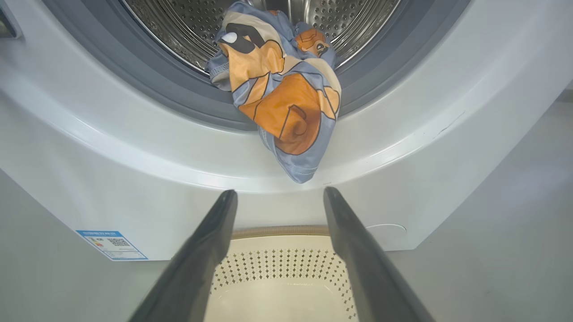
1. How much extra depth does the cream basket located at x=282, y=286 have over the clothes located at x=284, y=103 in cm? Digits only.
20.4
2. Guess how far the blue label sticker located at x=111, y=244 is from the lens. (Unit: cm) Digits only.
33.7
3. Judging by depth only, is the spot at x=517, y=290 nearer to the viewer than the spot at x=175, y=86? True or false?
false
4. Estimate the camera's range to the spot at x=251, y=211. (Unit: cm) Digits only.
28.6
5. Is the spot at x=309, y=165 in front of the white washing machine located at x=403, y=147, as seen from the camera? True or false?
true
6. Give the 3D distance separating the cream basket located at x=282, y=286 and the white washing machine located at x=403, y=147. (Unit: cm) Digits only.
30.5
7. The spot at x=453, y=269 is how far from the camera in cm? Digits only.
39.0
8. Let me check the distance from the clothes located at x=284, y=103 to the blue label sticker located at x=111, y=244. (Unit: cm) Digits only.
36.3
